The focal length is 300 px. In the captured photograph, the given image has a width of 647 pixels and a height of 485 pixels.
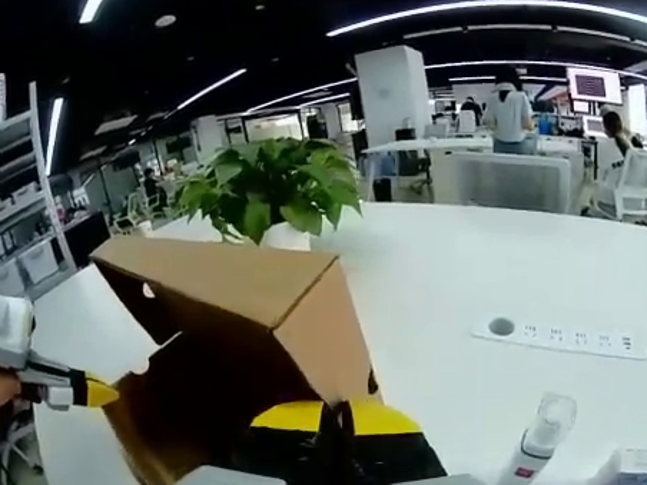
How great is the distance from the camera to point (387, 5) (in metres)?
3.03

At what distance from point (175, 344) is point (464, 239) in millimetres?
637

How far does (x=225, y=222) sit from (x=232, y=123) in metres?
6.35

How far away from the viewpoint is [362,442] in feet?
0.24

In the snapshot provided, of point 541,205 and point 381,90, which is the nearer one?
point 541,205

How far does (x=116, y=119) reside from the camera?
470.9 centimetres

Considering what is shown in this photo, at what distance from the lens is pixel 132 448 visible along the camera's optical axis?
0.697 ft

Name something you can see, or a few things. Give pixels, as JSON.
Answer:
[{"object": "box", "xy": [244, 334]}]

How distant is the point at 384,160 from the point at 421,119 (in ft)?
4.95

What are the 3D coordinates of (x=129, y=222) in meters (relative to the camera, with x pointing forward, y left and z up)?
(4.486, 3.383, 0.391)

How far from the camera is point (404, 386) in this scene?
32.1 cm

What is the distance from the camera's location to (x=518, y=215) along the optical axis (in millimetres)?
751

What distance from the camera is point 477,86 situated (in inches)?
210.36

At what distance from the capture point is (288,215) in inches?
20.84

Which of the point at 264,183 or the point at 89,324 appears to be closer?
the point at 264,183

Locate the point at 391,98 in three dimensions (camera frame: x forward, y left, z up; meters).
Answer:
(5.086, -1.235, 2.716)

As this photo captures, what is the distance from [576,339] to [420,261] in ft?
1.18
